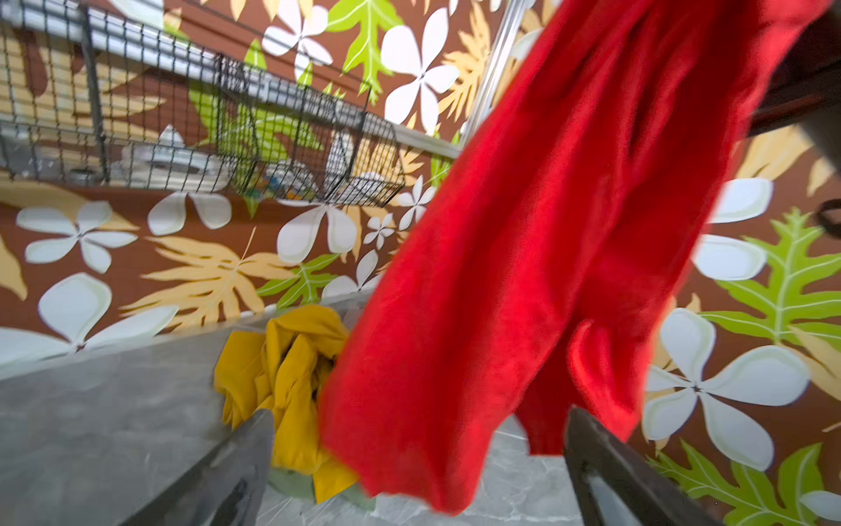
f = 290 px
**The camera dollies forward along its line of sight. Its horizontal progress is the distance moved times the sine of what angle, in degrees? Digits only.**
68

